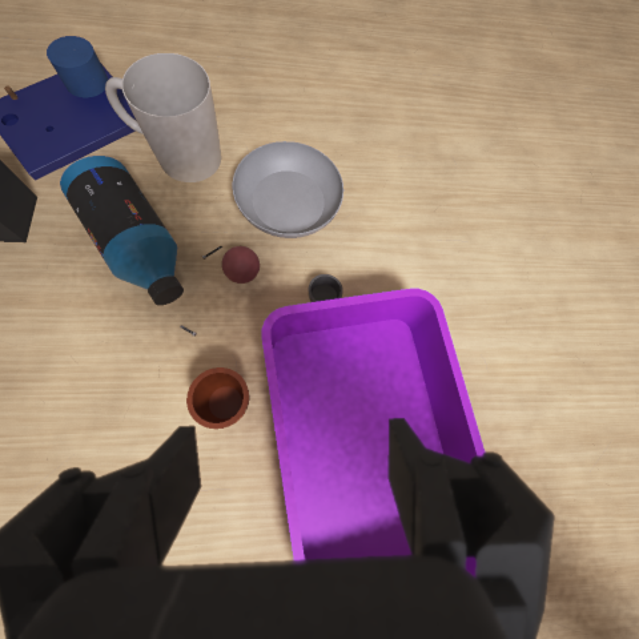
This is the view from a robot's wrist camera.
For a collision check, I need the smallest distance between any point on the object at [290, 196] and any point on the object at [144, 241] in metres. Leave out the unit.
0.08
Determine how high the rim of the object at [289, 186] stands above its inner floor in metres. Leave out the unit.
0.03
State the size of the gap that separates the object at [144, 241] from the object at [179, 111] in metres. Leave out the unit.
0.03
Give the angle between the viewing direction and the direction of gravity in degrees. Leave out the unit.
19
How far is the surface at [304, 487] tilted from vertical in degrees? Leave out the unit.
90
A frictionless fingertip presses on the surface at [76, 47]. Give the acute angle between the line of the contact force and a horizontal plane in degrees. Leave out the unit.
90
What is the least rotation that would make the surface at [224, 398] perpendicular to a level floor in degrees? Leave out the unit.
90
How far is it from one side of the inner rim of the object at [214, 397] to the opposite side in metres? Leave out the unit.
0.04
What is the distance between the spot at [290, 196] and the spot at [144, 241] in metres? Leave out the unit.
0.18
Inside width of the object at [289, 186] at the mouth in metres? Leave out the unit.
0.12
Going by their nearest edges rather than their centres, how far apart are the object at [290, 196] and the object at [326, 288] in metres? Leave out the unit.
0.05
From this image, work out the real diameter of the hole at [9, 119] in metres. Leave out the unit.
0.02
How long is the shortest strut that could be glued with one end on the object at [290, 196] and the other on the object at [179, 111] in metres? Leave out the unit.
0.03
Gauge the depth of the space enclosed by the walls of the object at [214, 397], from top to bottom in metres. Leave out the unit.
0.04
